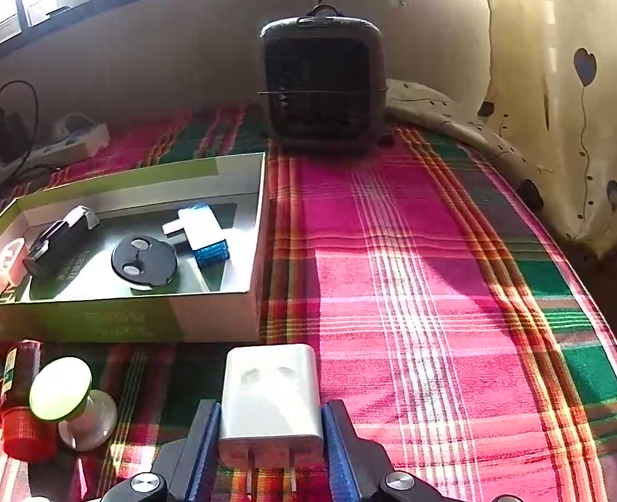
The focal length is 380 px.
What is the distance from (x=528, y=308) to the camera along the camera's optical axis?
0.192m

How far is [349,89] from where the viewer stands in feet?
1.016

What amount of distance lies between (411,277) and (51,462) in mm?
217

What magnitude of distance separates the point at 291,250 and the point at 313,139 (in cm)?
15.2

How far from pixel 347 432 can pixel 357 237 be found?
0.541 ft

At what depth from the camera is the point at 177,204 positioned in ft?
0.933

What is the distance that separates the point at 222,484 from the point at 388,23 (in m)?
0.532

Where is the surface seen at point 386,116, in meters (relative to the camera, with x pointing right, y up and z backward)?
(0.100, 0.171, -0.445)

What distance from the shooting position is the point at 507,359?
0.543ft

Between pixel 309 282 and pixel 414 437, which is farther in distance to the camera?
pixel 309 282

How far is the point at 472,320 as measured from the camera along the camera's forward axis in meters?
0.187

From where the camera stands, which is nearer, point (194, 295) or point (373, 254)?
point (194, 295)

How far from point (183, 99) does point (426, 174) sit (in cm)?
36.0

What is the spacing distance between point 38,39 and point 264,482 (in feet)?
2.100

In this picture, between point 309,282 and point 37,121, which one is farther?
point 37,121

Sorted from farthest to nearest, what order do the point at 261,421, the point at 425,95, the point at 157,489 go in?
1. the point at 425,95
2. the point at 261,421
3. the point at 157,489

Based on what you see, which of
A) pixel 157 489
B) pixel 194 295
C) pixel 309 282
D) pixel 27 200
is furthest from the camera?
pixel 27 200

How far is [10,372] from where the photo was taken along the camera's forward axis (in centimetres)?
12.7

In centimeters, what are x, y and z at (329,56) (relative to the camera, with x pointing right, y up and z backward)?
(2.2, 17.1, -29.6)

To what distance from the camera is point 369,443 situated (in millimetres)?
89

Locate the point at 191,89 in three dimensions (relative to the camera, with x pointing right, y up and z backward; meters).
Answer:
(-0.159, 0.237, -0.484)

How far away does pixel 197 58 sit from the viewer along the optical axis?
0.458 meters

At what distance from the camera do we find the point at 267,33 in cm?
30.2
